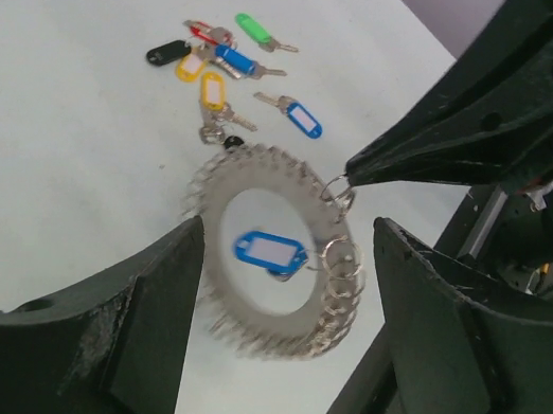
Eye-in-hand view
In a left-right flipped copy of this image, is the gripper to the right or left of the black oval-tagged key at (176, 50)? Left.
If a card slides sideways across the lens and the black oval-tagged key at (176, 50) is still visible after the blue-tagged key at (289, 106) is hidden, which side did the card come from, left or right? Right.
